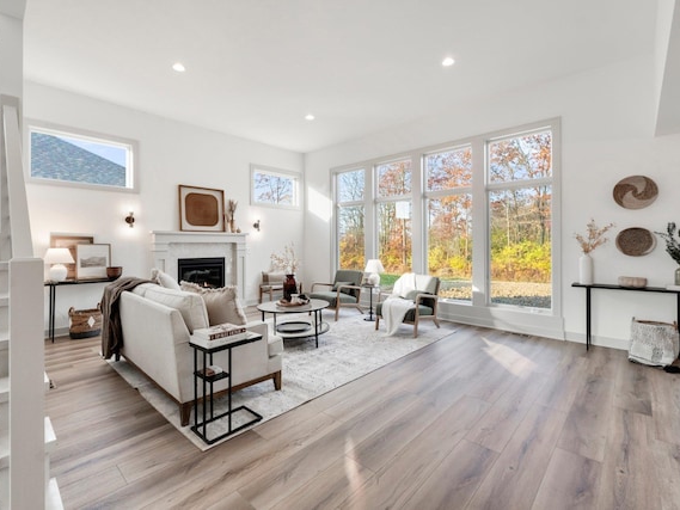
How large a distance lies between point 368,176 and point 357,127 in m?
0.96

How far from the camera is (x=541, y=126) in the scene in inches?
181

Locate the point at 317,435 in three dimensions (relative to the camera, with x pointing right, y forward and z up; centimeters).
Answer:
(-15, 230, -123)

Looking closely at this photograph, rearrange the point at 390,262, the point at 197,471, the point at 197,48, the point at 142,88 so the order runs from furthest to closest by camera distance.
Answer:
the point at 390,262, the point at 142,88, the point at 197,48, the point at 197,471

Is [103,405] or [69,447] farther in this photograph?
[103,405]

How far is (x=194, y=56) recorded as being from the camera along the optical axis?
154 inches

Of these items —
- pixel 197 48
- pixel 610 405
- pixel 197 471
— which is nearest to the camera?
pixel 197 471

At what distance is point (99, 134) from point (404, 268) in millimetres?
5375

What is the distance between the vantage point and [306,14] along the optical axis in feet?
10.6

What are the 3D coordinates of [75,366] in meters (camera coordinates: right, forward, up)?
(-2.78, 3.61, -1.17)

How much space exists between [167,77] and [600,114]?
18.0 feet

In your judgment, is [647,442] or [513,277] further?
[513,277]

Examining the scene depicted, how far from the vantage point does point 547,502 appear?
65.9 inches

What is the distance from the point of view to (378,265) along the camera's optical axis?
229 inches

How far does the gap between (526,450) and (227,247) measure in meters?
5.89

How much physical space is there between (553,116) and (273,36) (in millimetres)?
3734

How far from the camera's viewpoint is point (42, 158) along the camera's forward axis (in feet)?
15.6

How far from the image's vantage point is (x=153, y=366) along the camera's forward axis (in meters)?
2.79

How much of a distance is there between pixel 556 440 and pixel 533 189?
11.9 ft

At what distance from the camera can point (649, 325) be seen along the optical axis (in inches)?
141

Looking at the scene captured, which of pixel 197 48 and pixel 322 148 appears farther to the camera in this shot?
pixel 322 148

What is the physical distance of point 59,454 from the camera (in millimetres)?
2102

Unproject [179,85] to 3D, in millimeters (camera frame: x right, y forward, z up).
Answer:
(-2164, 4620, 2303)
